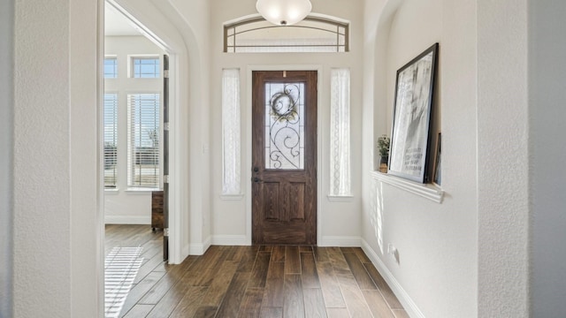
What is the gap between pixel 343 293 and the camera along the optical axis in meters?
2.51

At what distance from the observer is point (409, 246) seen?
2.24 meters

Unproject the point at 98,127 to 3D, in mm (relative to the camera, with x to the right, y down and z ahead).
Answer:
(-1130, -192, 1759)

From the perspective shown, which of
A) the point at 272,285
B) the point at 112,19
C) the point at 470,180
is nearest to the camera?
the point at 470,180

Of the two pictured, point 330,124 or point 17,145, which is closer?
point 17,145

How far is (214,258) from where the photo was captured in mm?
3367

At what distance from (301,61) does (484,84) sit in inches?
116

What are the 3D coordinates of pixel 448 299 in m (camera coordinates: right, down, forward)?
(0.96, 0.81, 1.66)

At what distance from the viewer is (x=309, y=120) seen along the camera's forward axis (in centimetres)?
381

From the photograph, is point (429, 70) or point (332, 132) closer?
point (429, 70)

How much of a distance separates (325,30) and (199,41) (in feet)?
5.59

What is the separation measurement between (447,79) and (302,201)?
2498 millimetres

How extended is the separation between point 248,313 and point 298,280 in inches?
27.8

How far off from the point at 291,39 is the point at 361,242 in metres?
2.88

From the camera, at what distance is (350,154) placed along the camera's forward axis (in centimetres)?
379

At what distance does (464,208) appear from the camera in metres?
1.51

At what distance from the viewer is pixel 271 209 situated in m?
3.87

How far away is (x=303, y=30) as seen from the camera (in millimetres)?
3922

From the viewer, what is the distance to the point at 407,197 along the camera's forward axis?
7.48 feet

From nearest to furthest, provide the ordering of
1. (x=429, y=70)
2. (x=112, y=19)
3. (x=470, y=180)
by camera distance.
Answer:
(x=470, y=180) < (x=429, y=70) < (x=112, y=19)

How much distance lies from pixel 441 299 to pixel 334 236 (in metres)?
2.09

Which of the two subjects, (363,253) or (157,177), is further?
(157,177)

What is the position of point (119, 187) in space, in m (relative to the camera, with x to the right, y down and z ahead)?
(-2.88, 0.51, 5.06)
